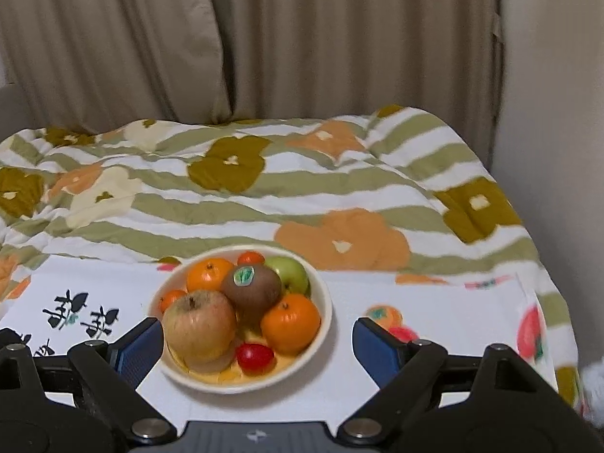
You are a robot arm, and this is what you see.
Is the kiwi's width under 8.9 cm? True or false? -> true
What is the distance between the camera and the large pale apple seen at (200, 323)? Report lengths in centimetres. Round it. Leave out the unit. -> 32
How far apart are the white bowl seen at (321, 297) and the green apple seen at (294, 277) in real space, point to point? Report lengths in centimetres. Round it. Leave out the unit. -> 4
